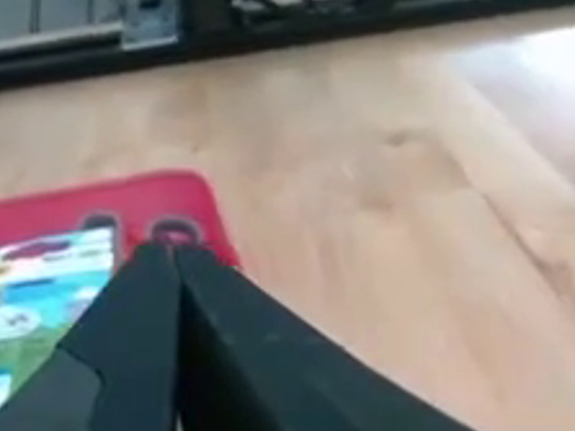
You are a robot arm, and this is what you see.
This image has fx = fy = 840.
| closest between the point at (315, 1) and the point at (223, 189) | The point at (223, 189) |
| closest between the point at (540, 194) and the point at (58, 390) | The point at (58, 390) |
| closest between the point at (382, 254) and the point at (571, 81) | The point at (382, 254) |
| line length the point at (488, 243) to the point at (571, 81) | 22.4 centimetres |
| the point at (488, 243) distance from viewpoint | 44.0 centimetres |
